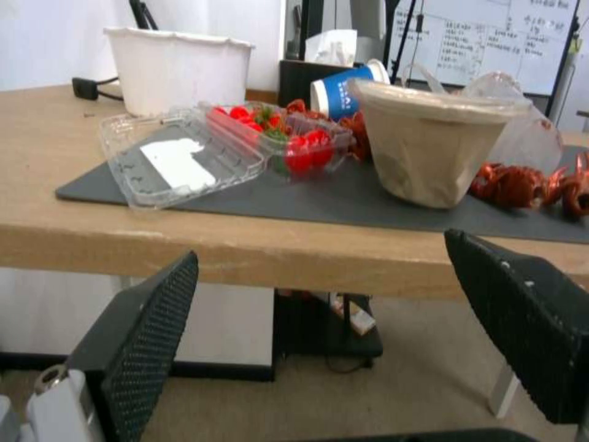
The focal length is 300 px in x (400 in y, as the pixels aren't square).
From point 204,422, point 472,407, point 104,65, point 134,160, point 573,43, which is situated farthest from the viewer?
point 573,43

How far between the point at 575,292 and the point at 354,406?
3.393 feet

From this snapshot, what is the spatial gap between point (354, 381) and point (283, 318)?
0.317 m

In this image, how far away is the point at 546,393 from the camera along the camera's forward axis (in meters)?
0.073

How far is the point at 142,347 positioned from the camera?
3.09 inches

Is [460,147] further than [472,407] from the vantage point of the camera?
No

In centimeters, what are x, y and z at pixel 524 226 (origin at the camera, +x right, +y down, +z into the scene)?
(17.5, -0.1, 22.6)

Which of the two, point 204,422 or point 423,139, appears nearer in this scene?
point 423,139

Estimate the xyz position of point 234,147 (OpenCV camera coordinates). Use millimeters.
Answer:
(-56, -54, 267)

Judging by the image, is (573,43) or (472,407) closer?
(472,407)

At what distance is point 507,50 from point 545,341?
307.6cm

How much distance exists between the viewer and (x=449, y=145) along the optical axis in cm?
19.8

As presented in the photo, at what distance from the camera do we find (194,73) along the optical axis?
39.9 cm

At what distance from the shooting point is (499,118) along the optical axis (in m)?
0.176

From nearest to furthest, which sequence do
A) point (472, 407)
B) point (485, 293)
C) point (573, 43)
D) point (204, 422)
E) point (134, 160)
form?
point (485, 293) < point (134, 160) < point (204, 422) < point (472, 407) < point (573, 43)

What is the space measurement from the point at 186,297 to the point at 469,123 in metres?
0.177

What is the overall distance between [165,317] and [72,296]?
107.9 cm

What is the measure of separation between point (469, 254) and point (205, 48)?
0.389m

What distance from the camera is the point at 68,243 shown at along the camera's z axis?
0.167 meters

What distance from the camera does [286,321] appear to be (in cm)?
116.9

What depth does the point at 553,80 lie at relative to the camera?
2518 mm

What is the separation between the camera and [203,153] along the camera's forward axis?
280 millimetres

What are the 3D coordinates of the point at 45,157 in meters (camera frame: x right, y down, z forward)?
(-0.225, -0.047, 0.262)
